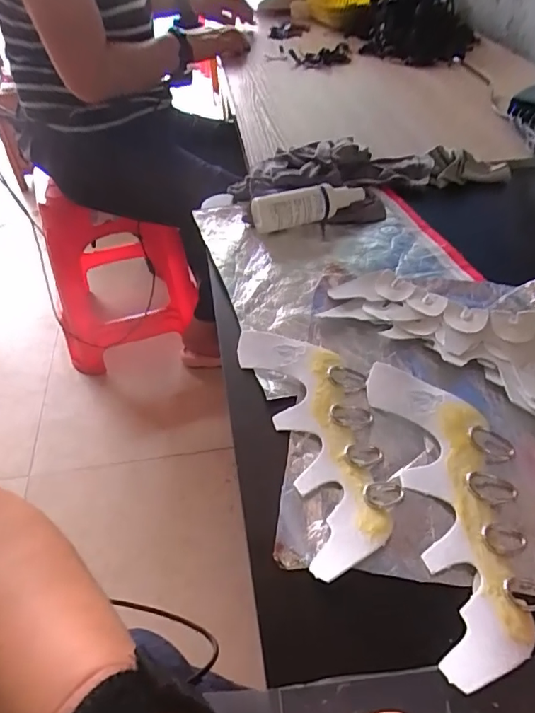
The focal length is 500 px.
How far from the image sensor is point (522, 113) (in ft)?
2.38

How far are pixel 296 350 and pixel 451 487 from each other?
0.16 m

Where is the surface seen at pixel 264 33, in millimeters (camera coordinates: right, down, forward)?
(-8, -784, 1210)

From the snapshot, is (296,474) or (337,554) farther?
(296,474)

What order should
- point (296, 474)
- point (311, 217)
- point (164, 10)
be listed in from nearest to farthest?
point (296, 474) < point (311, 217) < point (164, 10)

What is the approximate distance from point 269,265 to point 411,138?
801mm

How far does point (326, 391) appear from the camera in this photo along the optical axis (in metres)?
0.39

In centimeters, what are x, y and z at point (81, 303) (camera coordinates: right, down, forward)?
(-49.6, -14.1, 133.0)

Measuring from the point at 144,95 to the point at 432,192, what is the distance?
0.76 metres

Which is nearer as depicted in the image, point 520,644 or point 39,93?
point 520,644

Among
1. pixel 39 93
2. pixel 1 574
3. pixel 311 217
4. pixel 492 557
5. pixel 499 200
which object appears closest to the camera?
pixel 1 574

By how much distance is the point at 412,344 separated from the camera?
42.5 cm

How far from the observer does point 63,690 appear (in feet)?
0.53

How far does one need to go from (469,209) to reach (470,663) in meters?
0.56

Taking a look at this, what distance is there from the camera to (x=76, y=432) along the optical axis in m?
1.25

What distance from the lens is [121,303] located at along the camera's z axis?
1.71 metres

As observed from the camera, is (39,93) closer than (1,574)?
No

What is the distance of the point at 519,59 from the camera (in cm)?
109.6

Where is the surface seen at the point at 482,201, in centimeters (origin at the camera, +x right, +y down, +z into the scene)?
(28.3, -20.5, 65.6)

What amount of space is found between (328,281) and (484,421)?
0.658 ft

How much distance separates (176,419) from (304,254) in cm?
84.3

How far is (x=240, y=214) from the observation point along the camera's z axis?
1.874 ft

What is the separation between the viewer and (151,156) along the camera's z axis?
1107mm
